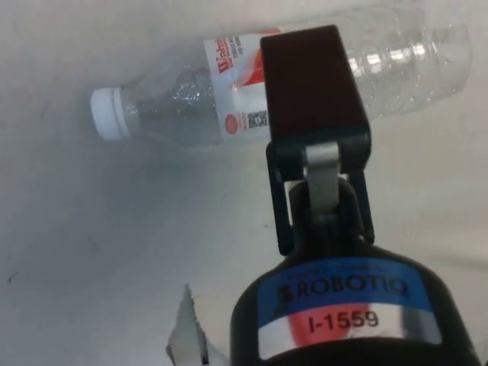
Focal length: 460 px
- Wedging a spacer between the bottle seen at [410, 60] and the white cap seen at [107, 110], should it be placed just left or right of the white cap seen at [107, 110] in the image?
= right
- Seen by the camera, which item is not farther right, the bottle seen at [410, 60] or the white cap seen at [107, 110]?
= the white cap
